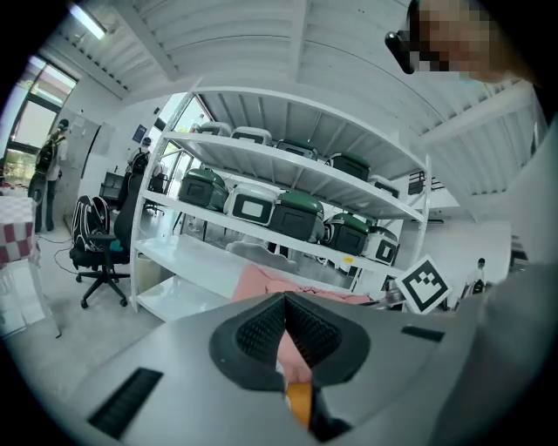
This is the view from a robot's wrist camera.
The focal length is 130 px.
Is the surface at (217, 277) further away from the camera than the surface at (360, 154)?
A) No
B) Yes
A
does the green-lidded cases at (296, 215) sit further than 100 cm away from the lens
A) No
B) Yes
A
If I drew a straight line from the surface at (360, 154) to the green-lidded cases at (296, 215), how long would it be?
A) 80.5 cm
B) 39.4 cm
A
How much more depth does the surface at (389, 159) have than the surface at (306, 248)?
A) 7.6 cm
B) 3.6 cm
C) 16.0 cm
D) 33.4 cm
C
